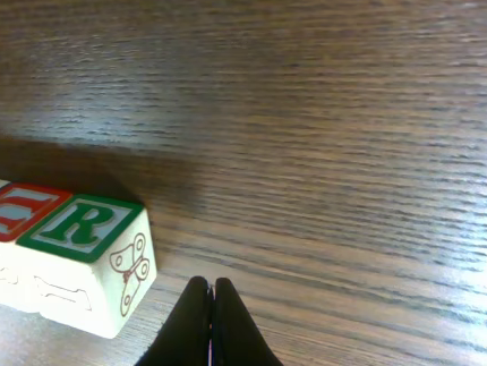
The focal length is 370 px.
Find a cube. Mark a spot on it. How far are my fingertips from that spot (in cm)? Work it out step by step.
Where the fingertips would meet: pixel (207, 295), depth ≈ 9.5 cm
Cube: pixel (84, 256), depth ≈ 10.1 cm
Ahead = object depth − fingertip depth = 10.1 − 9.5 = 0.6 cm
Right of the fingertips ≈ -3.4 cm
Down from the fingertips ≈ -0.8 cm
Total distance = √(ahead² + right² + down²) = √(0.6² + (-3.4)² + (-0.8)²) = 3.5 cm
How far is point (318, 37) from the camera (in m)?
0.08
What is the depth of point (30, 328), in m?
0.20
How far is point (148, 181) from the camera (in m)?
0.12
